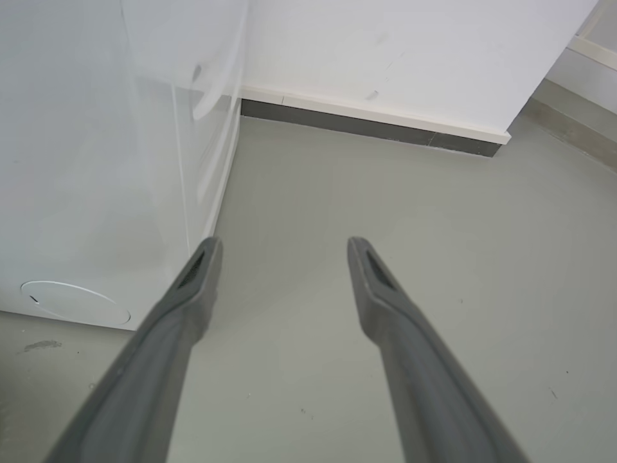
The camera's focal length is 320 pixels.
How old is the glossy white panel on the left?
Can't tell from the photo.
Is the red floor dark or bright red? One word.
Grey
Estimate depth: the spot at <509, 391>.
47 centimetres
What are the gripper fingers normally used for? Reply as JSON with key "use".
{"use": "grasping and holding objects"}
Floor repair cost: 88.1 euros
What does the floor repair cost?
88.1 euros
